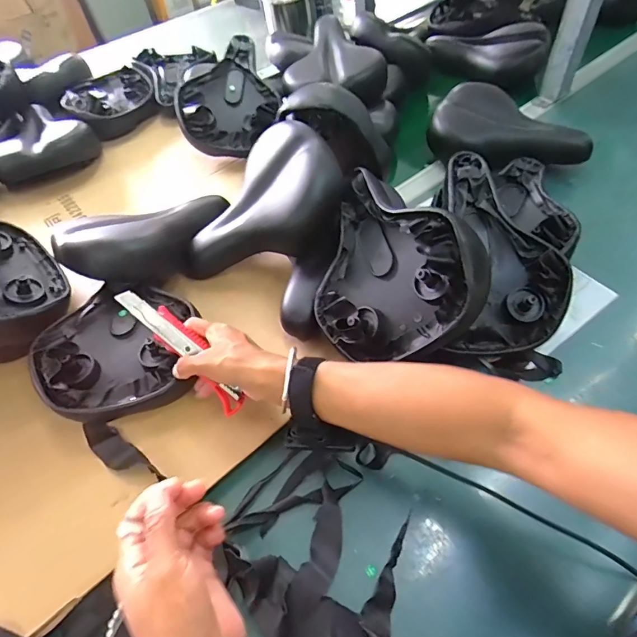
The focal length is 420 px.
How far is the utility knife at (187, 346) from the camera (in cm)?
44.4
